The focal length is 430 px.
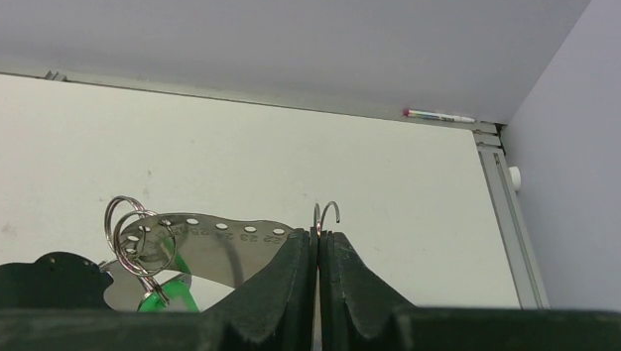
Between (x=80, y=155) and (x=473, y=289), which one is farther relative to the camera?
(x=80, y=155)

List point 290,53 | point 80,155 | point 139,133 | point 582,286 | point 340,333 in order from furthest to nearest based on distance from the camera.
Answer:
point 290,53
point 139,133
point 80,155
point 582,286
point 340,333

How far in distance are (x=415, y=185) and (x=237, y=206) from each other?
258mm

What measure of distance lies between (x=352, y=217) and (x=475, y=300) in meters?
0.187

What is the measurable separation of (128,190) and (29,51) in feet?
1.052

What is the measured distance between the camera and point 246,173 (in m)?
0.606

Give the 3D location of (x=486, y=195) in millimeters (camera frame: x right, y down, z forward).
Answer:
(266, 31, 638)

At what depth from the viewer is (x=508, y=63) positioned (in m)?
0.663

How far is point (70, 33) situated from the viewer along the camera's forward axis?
0.655 m

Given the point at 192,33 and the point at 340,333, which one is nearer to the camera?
the point at 340,333

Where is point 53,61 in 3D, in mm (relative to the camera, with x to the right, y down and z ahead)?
(-409, -181, 698)

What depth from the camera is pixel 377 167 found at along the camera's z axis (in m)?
0.644

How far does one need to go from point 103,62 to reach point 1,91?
14.6 cm

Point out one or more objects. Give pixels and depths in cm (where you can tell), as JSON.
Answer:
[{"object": "pen", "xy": [438, 115], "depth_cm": 74.8}, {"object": "green key", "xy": [163, 297]}, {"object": "perforated metal strip", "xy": [225, 234]}, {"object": "keyring", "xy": [328, 204]}]

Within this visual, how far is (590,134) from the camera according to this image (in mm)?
549

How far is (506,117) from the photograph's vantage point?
752mm

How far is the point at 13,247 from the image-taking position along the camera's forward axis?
49.5 centimetres

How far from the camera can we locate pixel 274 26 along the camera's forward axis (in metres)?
0.631
